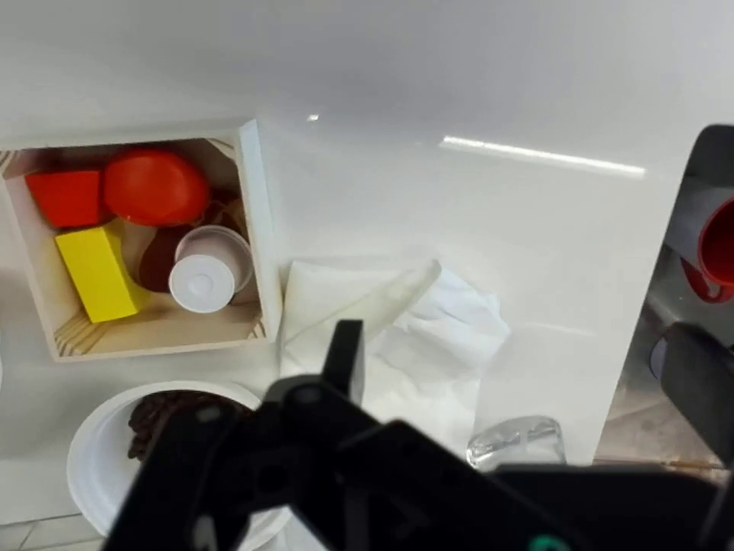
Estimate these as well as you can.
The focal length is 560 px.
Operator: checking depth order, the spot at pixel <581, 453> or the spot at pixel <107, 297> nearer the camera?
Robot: the spot at pixel <107, 297>
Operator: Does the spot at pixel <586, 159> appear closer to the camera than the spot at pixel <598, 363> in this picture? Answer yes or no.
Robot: yes
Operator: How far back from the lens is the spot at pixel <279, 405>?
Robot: approx. 11.5 cm
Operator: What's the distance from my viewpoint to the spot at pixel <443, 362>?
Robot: approx. 40.9 cm
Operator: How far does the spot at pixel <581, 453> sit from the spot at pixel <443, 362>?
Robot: approx. 16.9 cm
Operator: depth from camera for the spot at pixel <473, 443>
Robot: approx. 46.0 cm
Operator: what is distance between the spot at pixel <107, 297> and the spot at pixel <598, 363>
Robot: approx. 36.1 cm
